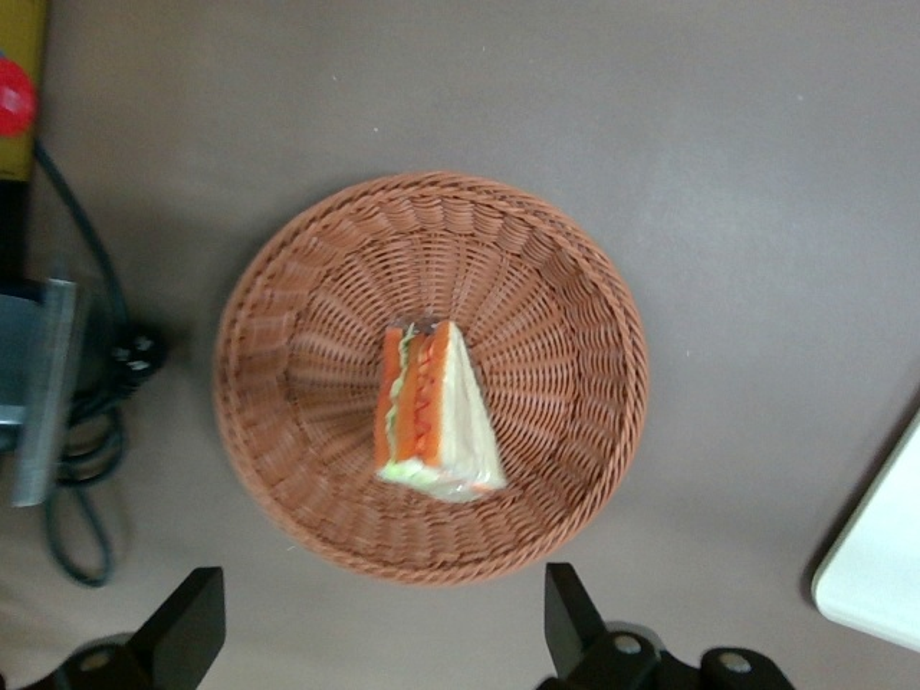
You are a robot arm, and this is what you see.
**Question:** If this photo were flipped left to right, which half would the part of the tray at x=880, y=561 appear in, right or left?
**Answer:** left

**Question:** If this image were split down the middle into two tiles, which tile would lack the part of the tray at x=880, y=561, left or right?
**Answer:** left

